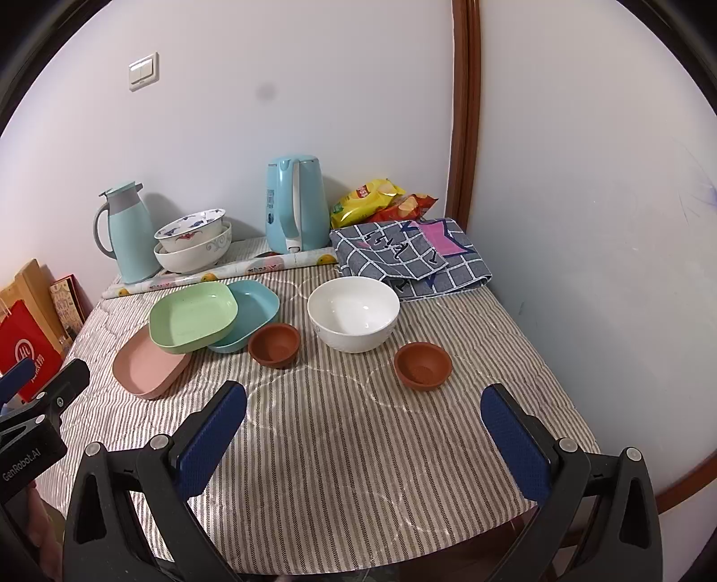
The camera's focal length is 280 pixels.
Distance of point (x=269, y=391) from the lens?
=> 31.9 centimetres or so.
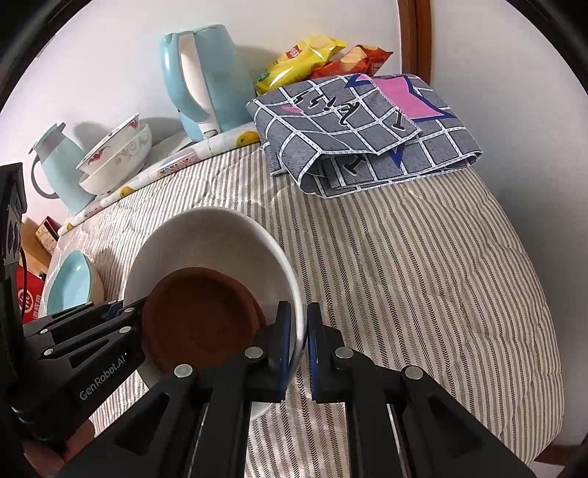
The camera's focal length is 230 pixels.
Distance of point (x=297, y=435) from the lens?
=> 12.4 centimetres or so.
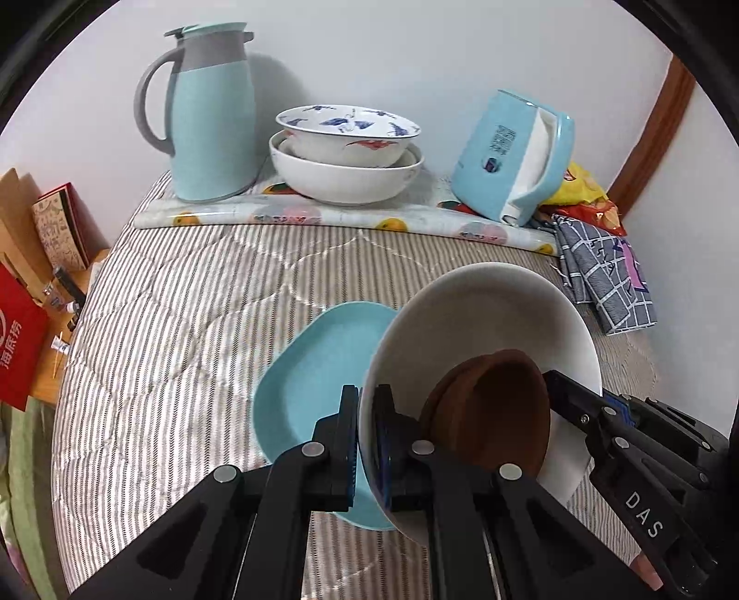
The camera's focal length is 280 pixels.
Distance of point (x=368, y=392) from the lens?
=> 9.4 centimetres or so.
